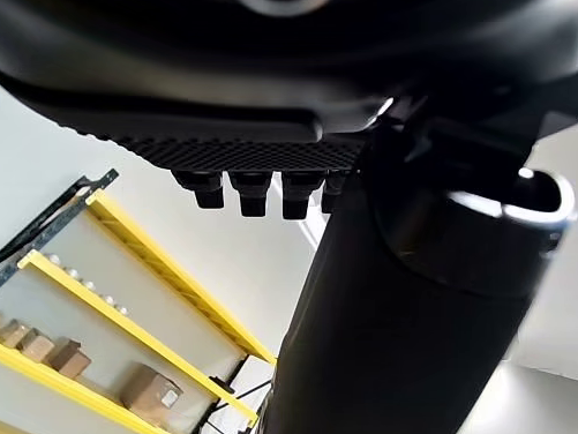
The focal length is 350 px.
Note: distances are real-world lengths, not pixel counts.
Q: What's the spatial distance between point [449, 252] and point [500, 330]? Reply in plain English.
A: approx 1.9 centimeters
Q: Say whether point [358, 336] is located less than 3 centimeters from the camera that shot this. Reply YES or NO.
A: NO
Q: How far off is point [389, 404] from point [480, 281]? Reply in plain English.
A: About 3.1 centimeters, straight-line.
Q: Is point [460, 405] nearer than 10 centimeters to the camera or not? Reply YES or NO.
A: YES
